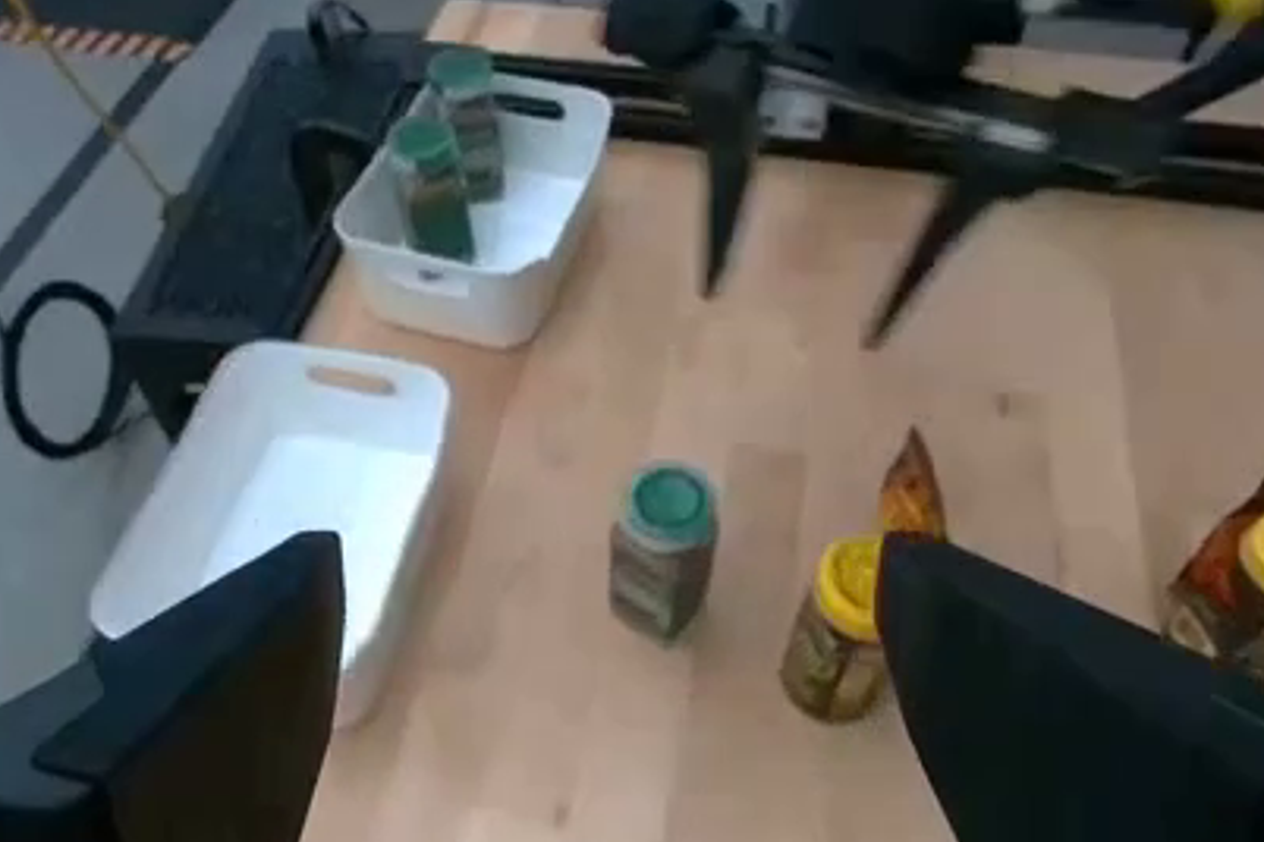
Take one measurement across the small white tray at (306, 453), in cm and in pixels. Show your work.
Real size ≈ 14.5 cm
Opposite edges: (168, 464), (415, 558)
Size in pixels = √((415 − 168)² + (558 − 464)²) = 264 px
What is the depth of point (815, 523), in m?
0.594
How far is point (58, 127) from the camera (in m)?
2.310
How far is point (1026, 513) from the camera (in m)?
0.589
